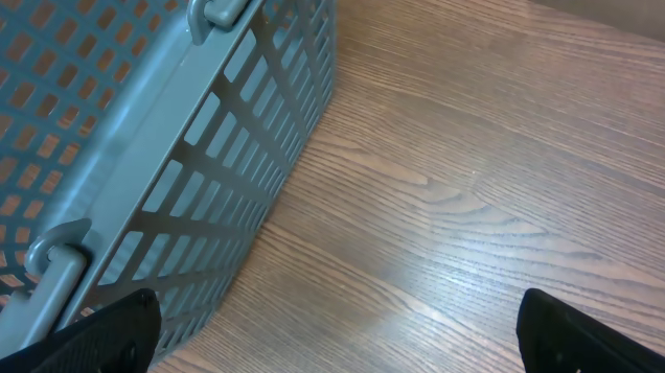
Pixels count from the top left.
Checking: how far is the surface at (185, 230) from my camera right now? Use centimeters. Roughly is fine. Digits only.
20
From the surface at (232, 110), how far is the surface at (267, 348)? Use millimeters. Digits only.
277
